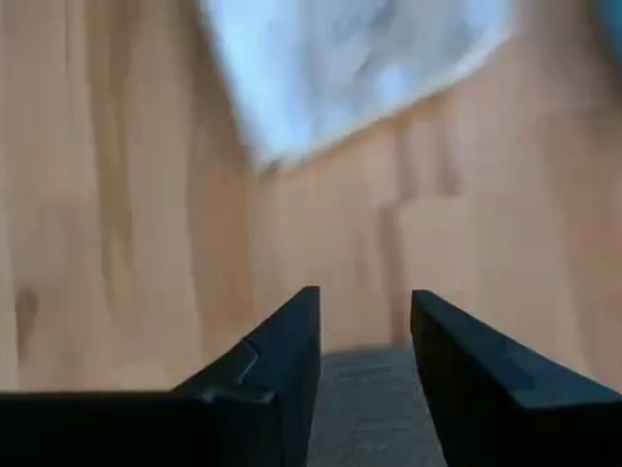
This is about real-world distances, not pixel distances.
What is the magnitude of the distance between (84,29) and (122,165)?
0.075 meters

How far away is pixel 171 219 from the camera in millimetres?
205

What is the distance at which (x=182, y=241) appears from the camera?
0.666ft

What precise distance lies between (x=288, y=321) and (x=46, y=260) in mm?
174

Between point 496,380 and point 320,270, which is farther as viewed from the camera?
point 320,270

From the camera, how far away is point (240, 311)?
0.198 m

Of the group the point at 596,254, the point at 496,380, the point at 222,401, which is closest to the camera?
the point at 222,401

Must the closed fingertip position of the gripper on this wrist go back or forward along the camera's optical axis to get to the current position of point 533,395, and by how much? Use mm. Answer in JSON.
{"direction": "back", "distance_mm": 53}

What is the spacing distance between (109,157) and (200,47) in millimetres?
71

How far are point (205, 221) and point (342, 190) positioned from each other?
0.221ft

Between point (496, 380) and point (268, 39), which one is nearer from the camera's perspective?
point (496, 380)

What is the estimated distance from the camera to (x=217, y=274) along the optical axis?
200 mm

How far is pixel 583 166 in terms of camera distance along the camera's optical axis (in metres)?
0.195

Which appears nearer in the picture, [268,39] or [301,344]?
[301,344]

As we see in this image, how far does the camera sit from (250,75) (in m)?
0.208

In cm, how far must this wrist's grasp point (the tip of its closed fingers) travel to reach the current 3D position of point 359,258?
8.9

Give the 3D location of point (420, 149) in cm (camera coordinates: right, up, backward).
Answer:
(5.3, 4.0, -20.1)

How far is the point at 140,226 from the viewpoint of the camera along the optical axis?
0.205 m

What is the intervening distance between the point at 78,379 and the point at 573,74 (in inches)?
11.00

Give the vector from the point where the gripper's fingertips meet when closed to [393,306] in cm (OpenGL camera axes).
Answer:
(2.3, -1.5, -8.5)

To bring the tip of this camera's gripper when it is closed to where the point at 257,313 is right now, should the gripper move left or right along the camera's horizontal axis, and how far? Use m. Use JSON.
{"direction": "left", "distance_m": 0.040}

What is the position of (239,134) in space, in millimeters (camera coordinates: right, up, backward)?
(-35, 48, -207)

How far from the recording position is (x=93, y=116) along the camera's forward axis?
0.213m

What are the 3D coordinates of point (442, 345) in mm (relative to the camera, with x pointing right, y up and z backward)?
(26, -22, -81)

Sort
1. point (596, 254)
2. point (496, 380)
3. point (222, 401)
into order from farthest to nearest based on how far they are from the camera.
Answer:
point (596, 254) > point (496, 380) > point (222, 401)

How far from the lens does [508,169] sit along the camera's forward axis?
7.78 inches

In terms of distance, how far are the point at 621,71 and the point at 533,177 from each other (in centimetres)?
7.0
